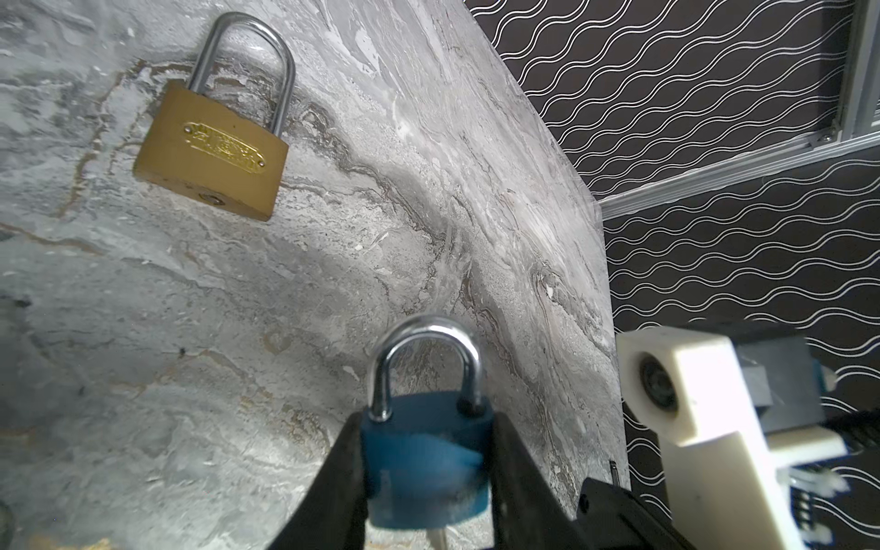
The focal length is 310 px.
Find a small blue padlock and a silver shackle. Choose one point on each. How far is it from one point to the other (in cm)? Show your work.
Small blue padlock: pixel (426, 445), depth: about 7.8 cm
Silver shackle: pixel (233, 18), depth: about 18.4 cm
Offset across the image: about 21.4 cm
Depth offset = 18.4 - 7.8 = 10.6 cm
Distance = sqrt(offset across the image^2 + depth offset^2) = sqrt(21.4^2 + 10.6^2) = 23.9 cm
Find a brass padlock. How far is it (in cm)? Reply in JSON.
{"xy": [209, 155], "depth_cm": 14.8}
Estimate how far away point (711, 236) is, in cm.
62.3
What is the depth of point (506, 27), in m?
0.481
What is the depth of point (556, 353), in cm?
42.0
